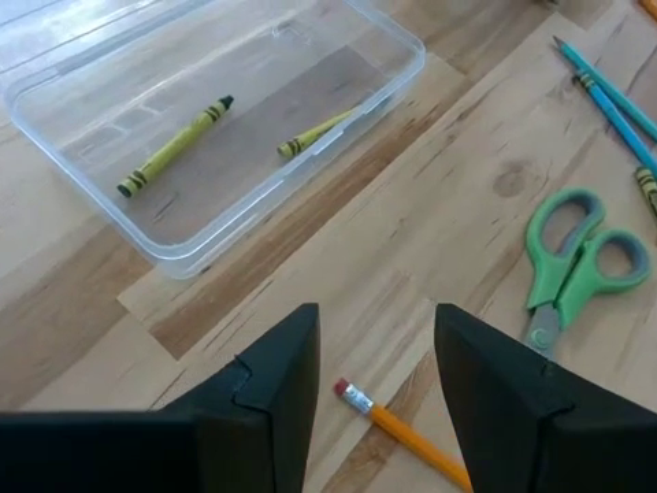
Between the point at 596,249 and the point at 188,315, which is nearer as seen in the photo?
the point at 188,315

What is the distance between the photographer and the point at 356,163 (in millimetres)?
277

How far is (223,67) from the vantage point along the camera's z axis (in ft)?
0.964

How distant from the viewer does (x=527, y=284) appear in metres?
0.259

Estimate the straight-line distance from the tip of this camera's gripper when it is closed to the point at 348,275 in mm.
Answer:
133

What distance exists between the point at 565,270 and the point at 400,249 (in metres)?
0.101

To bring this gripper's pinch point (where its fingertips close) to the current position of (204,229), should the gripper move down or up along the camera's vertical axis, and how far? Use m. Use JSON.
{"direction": "up", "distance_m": 0.029}

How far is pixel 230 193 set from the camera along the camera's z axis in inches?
9.97

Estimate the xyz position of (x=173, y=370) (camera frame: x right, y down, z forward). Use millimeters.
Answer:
(-72, 57, 207)

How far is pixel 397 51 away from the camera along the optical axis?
33.0 cm

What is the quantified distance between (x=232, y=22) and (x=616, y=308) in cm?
31.5

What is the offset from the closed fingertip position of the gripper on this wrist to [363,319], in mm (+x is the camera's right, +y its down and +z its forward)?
(5, 19, 124)

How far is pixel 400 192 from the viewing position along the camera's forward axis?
0.897ft

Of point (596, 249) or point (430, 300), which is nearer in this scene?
point (430, 300)

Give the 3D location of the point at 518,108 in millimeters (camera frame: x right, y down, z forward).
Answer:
(141, -102, 325)

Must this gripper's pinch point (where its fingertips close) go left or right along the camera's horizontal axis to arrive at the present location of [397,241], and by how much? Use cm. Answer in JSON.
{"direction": "right", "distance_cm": 2.7}

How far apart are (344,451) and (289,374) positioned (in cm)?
15.1

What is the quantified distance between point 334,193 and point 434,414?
0.133 metres

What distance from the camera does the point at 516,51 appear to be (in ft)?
1.162

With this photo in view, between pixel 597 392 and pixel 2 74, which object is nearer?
pixel 597 392

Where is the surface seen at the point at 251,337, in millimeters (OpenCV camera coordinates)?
(-38, 45, 220)

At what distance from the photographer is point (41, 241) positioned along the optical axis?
22.4 centimetres

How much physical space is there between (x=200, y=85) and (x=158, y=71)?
0.028m

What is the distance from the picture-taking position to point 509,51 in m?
0.352

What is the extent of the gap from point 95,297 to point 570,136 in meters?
0.327

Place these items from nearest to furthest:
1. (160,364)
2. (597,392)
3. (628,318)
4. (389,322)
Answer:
(597,392) → (160,364) → (389,322) → (628,318)

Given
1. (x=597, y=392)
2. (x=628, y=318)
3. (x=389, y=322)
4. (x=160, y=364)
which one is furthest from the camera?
(x=628, y=318)
